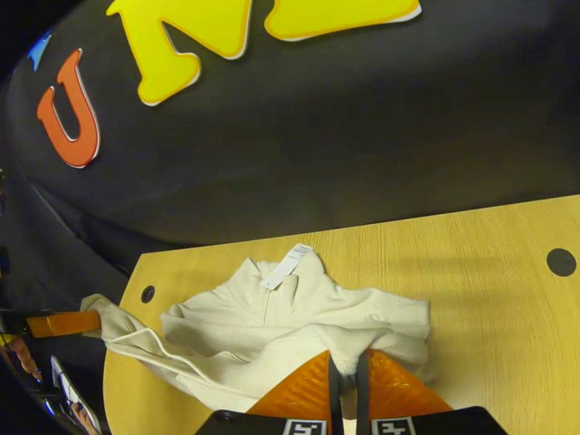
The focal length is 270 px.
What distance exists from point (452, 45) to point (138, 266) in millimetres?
869

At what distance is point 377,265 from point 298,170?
0.20m

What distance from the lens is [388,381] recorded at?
82 mm

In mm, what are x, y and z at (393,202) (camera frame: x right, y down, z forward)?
(160, -28, 378)

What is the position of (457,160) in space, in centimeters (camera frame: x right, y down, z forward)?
(22.0, -9.3, 28.8)

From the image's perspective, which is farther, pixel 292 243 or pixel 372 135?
pixel 292 243

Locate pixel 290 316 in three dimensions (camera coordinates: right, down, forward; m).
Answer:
(-0.005, 0.167, 0.366)

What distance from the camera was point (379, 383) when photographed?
0.08 meters

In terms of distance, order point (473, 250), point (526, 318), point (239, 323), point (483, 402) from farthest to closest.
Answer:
point (239, 323) → point (473, 250) → point (526, 318) → point (483, 402)

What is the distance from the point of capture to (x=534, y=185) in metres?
0.28

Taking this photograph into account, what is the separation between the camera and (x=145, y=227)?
0.58m

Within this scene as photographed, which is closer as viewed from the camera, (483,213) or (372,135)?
(372,135)

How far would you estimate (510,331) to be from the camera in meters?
0.20

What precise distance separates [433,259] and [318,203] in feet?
0.67

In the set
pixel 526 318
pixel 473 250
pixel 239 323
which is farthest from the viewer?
pixel 239 323

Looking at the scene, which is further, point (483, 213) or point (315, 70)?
point (483, 213)

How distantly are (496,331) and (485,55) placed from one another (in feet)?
1.24

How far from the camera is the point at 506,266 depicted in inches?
10.57

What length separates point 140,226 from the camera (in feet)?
1.90

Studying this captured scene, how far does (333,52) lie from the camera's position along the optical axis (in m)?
0.22

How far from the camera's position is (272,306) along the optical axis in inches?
15.44

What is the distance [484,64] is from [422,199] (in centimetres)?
24.9

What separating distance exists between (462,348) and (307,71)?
412 mm
